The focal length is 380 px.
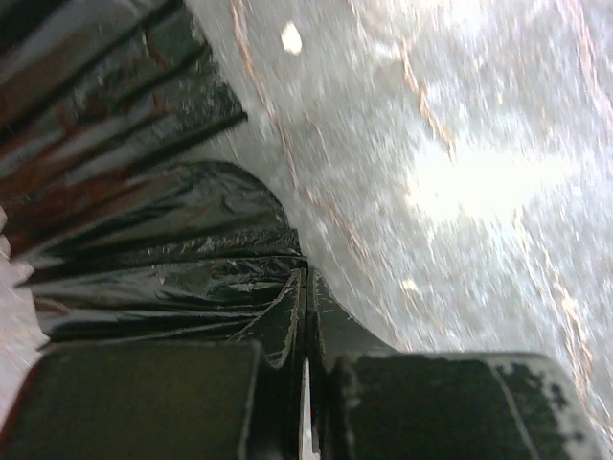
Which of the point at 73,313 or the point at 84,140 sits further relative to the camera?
the point at 73,313

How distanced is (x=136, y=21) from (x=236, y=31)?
0.111ft

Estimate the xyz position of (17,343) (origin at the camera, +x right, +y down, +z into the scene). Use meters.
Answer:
(-0.147, 0.056, 0.185)

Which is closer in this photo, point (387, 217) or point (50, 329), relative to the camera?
point (387, 217)

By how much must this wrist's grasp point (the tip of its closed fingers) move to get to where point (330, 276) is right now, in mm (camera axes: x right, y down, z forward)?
(10, -1, 2)

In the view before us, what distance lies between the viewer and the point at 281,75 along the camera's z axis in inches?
4.96

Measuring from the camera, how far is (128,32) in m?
0.12

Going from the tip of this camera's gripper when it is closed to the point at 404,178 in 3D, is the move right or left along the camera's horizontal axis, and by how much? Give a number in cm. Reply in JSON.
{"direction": "right", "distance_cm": 3.5}

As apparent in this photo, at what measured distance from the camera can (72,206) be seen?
15.1cm

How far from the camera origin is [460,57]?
11.8cm

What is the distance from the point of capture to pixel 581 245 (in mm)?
135

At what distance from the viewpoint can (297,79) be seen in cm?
12.6

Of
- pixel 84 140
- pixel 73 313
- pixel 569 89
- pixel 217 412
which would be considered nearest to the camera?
pixel 217 412

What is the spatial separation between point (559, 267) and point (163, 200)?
153 mm

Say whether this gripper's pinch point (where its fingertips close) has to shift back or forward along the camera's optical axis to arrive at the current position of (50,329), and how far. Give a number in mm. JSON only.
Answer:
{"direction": "forward", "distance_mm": 23}

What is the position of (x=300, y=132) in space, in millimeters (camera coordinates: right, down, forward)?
(-4, -35, 132)

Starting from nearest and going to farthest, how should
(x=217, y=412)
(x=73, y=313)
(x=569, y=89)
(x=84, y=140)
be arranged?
(x=217, y=412), (x=569, y=89), (x=84, y=140), (x=73, y=313)

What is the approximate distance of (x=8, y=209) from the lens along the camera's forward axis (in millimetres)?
154

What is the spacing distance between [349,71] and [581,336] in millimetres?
137

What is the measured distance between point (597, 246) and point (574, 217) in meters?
0.01

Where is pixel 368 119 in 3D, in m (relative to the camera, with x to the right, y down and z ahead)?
(0.019, -0.038, 0.128)

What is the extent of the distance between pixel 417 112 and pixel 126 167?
0.357ft

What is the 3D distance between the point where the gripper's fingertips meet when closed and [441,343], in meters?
0.06

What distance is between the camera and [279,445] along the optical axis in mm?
58

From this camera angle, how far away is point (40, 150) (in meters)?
0.14

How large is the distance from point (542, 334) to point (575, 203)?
0.06 m

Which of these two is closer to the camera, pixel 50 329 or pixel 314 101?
pixel 314 101
